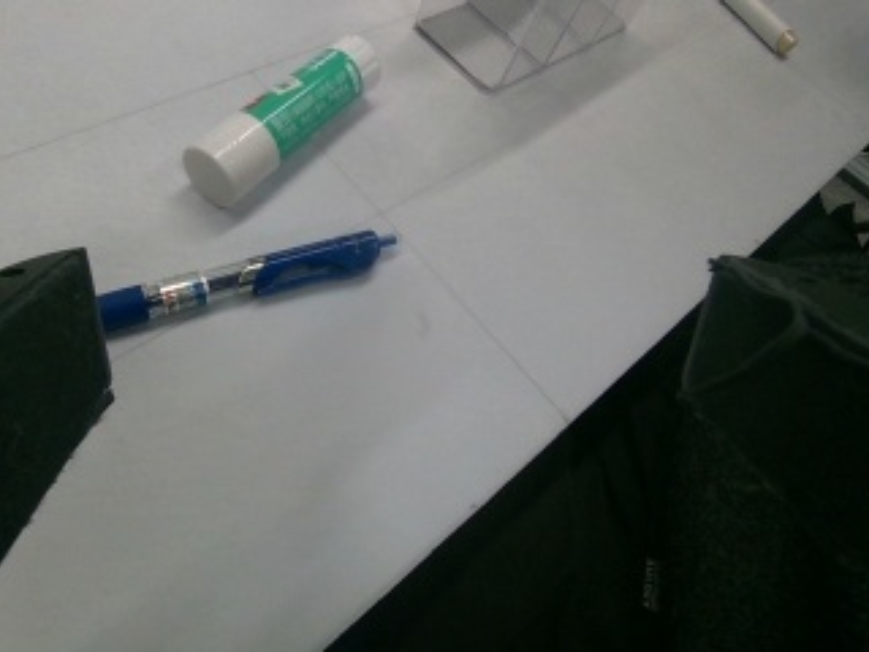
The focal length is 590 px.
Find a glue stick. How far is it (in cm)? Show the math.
Location: (234, 156)
Opposite edges: (265, 93), (301, 141)
Apparent span = √((301 - 265)² + (141 - 93)²) = 60 px
Actual span ≈ 2.2 cm
Distance = focal length · actual span / apparent span = 590 · 2.2 / 60 = 21.6 cm
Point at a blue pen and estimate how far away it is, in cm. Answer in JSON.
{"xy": [340, 256], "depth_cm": 21.5}
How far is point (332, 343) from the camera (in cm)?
20.6
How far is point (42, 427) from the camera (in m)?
0.074
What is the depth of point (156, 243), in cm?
21.1
